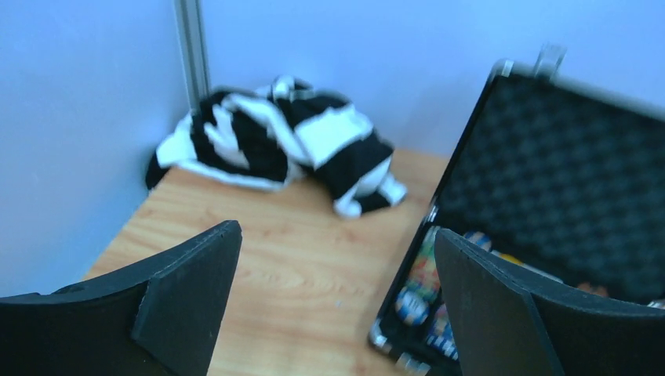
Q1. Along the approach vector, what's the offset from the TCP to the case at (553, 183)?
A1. 190 millimetres

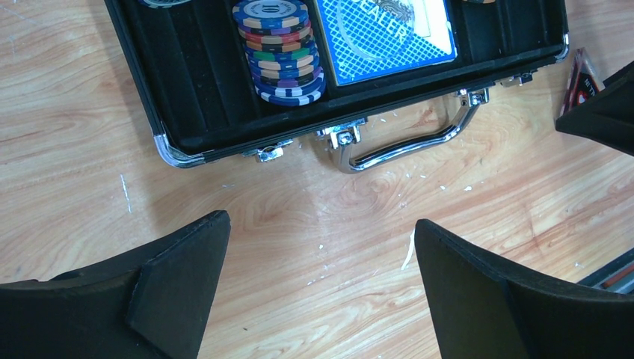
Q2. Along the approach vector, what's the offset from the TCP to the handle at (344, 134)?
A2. 60 millimetres

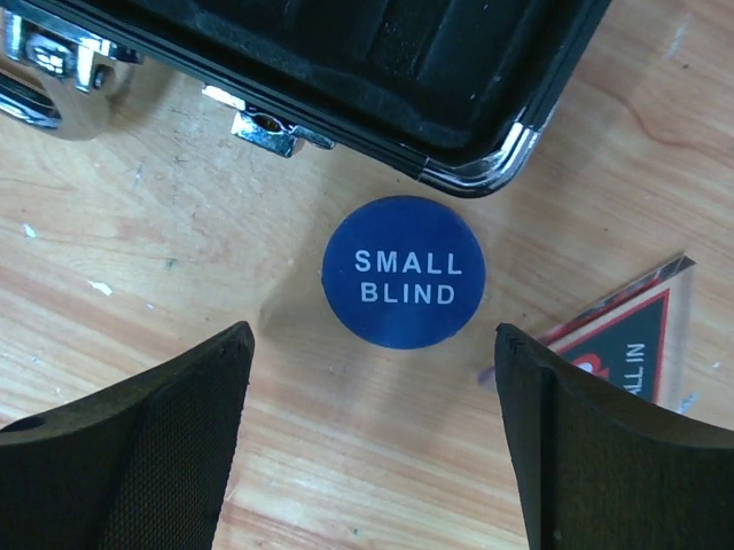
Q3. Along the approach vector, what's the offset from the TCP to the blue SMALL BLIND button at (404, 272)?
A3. 12 millimetres

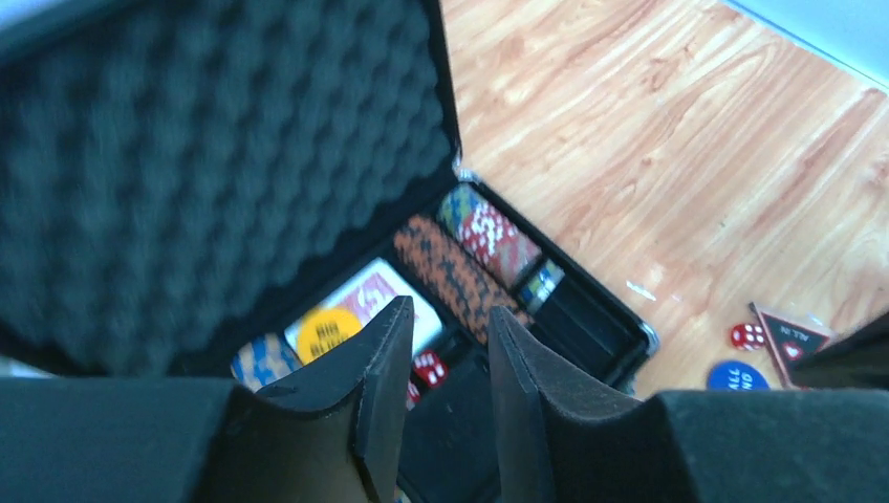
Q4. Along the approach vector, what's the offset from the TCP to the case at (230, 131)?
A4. 118 millimetres

